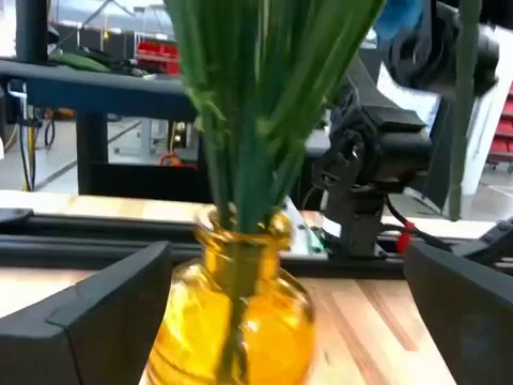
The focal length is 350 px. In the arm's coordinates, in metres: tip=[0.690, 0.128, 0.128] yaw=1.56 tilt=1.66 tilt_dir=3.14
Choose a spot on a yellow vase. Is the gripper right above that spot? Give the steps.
Yellow vase: at (236, 314)
Going straight down, the gripper lands at: (284, 307)
Offset right in the image: about -0.015 m
Offset up in the image: about -0.004 m
Image right, in the arm's axes = (cos(yaw), sin(yaw)) = (cos(1.56), sin(1.56)) = (0.011, 1.000)
Image up, in the arm's axes = (-sin(yaw), cos(yaw)) = (-1.000, 0.011)
Move = offset right * image right + offset up * image up = -0.015 * (0.011, 1.000) + (-0.004) * (-1.000, 0.011) = (0.004, -0.015) m
New position = tip + move = (0.690, 0.128) + (0.004, -0.015) = (0.694, 0.113) m
Length of the move = sqrt(0.004^2 + (-0.015)^2) = 0.016 m
Lined up (within 0.02 m)? 0.016 < 0.02, so yes
